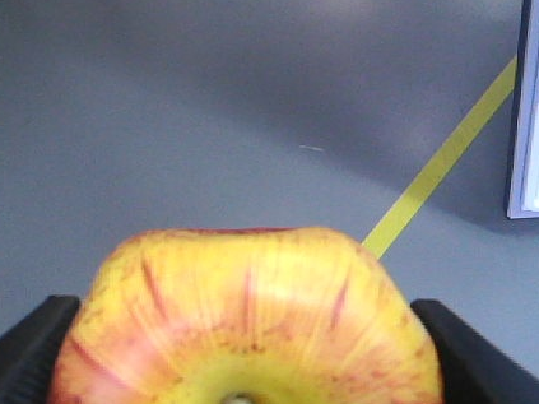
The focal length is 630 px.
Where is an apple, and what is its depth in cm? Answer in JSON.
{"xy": [244, 371], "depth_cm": 9.4}
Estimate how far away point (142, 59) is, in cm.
217.6
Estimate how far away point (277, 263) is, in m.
0.097
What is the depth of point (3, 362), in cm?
8.9
